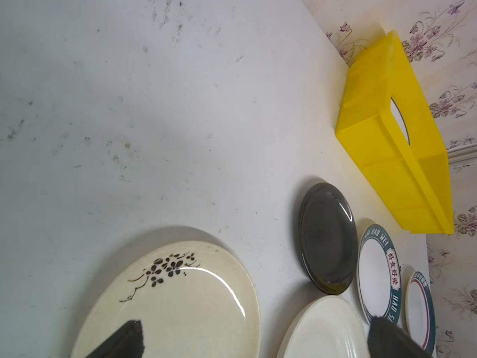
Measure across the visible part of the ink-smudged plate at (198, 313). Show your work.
True size ≈ 14.9 cm
Edge pixels: (82, 325), (260, 325)
Apparent size = 260 − 82 = 178 px
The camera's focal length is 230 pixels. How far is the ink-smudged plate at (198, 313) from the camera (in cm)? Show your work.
Depth = focal length × true size / apparent size = 230 × 14.9 / 178 = 19.3 cm
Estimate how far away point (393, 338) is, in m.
0.080
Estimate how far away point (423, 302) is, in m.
0.575
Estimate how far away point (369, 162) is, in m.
0.450
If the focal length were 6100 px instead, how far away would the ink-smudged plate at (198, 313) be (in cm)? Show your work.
Depth = focal length × true size / apparent size = 6100 × 14.9 / 178 = 510.6 cm
